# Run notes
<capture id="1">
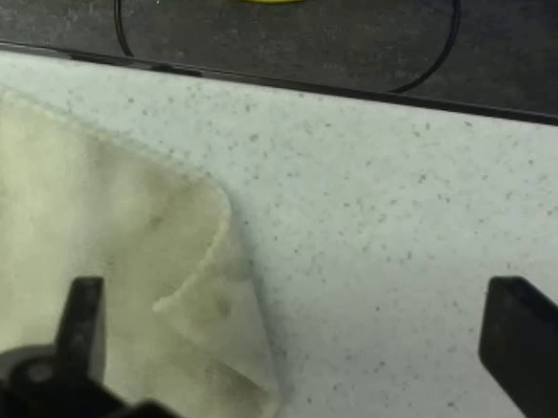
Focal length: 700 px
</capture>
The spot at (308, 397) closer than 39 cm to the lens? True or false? True
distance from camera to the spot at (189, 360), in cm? 24.4 cm
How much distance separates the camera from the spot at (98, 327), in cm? 13.3 cm
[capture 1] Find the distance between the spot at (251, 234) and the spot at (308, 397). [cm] 6.5 cm
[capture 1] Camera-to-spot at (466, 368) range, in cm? 28.4 cm
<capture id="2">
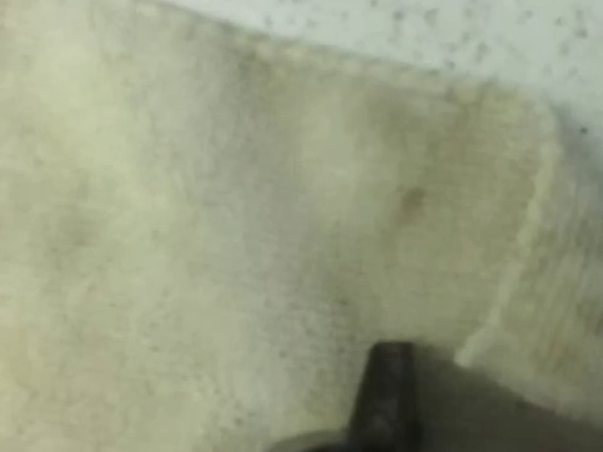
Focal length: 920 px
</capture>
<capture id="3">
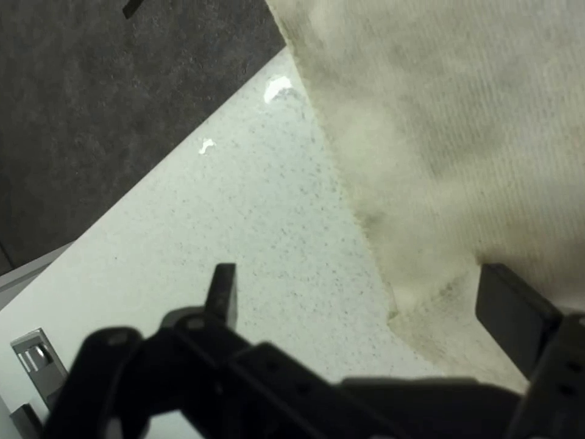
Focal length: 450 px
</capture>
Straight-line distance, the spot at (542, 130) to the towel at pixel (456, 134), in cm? 2.8 cm
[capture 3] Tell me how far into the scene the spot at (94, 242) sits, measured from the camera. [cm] 44.8 cm
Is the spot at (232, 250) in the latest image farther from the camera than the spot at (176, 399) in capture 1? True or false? True
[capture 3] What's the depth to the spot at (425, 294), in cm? 21.0 cm
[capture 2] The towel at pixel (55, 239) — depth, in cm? 15.9 cm
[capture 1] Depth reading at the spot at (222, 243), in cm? 22.7 cm
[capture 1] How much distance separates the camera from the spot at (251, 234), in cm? 25.0 cm
